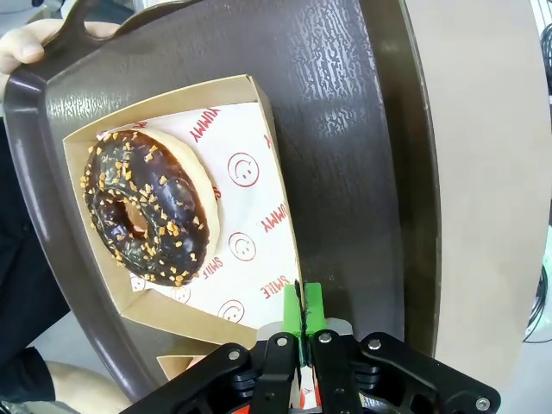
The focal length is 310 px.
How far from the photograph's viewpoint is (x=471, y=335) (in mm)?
457

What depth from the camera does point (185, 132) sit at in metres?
0.15

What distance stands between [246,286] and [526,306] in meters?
0.56

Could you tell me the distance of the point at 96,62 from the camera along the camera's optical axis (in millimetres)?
179

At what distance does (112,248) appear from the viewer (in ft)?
0.53

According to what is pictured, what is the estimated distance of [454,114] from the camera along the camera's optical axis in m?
0.36

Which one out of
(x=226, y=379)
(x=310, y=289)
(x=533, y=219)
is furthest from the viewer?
(x=533, y=219)

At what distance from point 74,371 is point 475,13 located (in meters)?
0.82

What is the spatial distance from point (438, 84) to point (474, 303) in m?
0.35

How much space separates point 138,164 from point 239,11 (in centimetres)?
10.6

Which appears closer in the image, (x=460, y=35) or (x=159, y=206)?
(x=159, y=206)

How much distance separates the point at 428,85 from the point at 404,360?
0.37 m

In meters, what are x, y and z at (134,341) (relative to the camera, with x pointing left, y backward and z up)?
(0.133, -0.256, -0.122)

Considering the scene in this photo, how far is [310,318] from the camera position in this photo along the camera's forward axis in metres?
0.12

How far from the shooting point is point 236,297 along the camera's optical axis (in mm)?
175

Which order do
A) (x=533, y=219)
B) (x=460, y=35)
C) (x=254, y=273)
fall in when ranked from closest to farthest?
1. (x=254, y=273)
2. (x=460, y=35)
3. (x=533, y=219)

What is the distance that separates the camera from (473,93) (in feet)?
1.12

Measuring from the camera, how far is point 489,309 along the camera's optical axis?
436 millimetres

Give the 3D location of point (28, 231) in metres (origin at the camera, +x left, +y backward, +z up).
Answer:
(0.413, -0.405, -0.035)

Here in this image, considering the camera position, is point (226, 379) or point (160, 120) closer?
point (226, 379)

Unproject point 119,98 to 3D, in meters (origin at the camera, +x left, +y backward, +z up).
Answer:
(0.105, -0.184, 0.076)

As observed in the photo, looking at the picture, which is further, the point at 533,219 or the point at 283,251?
the point at 533,219

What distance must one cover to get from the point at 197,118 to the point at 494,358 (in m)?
0.67
